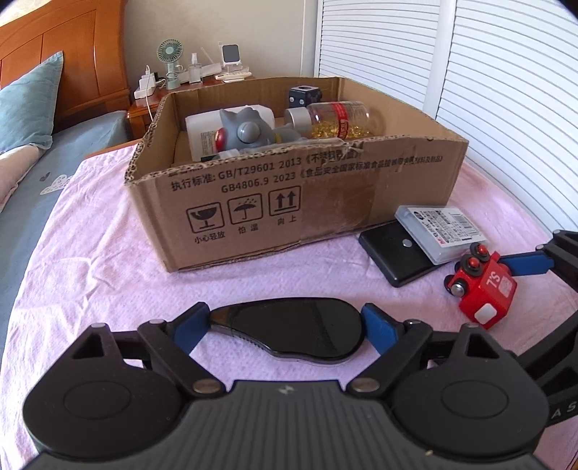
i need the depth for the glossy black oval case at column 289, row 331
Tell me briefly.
About 13.4 centimeters from the camera.
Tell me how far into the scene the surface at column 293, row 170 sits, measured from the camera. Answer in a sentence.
I'd estimate 14.6 centimeters.
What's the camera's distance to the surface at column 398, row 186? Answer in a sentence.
Its depth is about 18.0 centimeters.
